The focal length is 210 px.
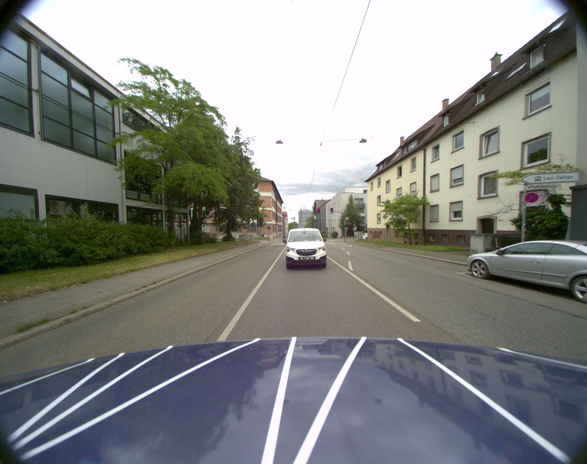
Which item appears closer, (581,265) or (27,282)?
(581,265)

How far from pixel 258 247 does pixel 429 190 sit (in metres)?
19.2

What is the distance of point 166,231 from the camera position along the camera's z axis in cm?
1466

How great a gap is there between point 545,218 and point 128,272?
17605mm

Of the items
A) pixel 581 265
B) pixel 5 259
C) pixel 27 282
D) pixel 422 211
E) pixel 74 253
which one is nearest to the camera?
pixel 581 265

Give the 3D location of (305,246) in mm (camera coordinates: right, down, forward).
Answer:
(499, 569, 9585)

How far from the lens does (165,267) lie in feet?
32.8

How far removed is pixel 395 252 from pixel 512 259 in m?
11.5

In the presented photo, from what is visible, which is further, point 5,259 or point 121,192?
point 121,192

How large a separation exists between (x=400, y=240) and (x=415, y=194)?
7088 millimetres

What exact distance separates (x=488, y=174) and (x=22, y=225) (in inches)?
984

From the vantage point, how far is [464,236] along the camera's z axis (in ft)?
54.5

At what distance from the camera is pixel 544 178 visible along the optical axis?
9.15 m

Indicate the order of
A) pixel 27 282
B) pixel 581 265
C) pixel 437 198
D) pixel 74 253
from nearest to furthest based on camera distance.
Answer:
1. pixel 581 265
2. pixel 27 282
3. pixel 74 253
4. pixel 437 198

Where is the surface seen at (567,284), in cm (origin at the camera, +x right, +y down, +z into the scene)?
(639, 117, 483)

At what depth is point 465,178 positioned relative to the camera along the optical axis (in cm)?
1638

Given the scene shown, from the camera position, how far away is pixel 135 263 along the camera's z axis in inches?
396

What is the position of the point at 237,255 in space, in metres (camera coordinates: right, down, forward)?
(-4.26, 1.57, 15.35)

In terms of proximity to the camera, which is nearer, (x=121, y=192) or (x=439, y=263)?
(x=439, y=263)

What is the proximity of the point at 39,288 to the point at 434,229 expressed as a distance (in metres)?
25.4

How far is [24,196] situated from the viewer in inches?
375

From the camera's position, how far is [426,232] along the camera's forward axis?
21.4 metres

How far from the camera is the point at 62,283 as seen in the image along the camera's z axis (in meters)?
6.22
